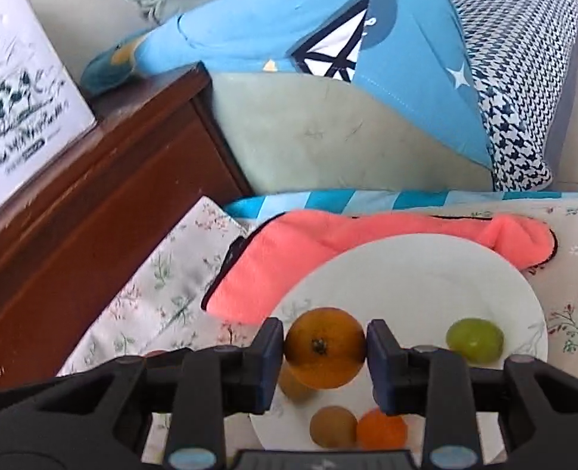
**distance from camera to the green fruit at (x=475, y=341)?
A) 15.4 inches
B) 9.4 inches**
B)

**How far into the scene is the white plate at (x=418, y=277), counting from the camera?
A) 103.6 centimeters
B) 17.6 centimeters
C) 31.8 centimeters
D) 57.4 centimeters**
C)

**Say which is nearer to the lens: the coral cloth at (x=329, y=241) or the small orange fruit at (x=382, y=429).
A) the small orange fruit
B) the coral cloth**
A)

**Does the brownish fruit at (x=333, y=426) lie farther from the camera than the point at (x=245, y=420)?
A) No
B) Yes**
A)

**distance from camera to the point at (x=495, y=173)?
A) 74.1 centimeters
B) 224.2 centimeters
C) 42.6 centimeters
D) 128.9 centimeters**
C)

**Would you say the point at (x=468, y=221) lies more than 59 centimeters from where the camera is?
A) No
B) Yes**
A)

